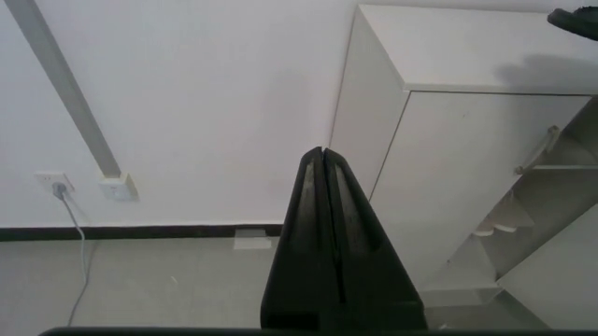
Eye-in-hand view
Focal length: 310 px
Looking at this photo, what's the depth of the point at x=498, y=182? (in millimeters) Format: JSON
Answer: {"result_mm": 541}
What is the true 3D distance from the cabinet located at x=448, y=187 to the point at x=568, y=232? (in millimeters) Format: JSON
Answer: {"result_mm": 450}
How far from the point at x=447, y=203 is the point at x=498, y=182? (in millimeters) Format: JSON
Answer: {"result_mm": 93}
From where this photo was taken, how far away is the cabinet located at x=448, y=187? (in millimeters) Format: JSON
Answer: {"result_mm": 531}
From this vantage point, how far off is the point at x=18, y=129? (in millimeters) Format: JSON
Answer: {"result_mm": 753}
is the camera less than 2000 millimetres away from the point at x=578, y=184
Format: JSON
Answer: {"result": true}
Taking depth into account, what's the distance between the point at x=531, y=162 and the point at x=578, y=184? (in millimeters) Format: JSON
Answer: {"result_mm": 344}
